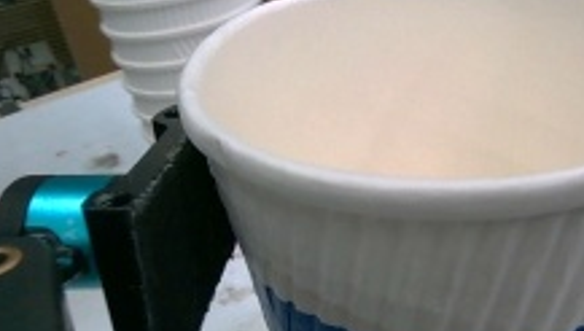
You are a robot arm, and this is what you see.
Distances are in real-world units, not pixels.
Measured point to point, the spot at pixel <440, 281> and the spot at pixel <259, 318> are 9.7 in apart.
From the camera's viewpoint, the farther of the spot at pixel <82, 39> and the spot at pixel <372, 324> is the spot at pixel <82, 39>.
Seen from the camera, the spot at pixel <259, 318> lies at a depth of 11.6 in.
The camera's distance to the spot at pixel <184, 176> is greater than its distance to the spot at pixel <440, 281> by 0.9 in.
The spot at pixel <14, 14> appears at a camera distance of 89.6 in.
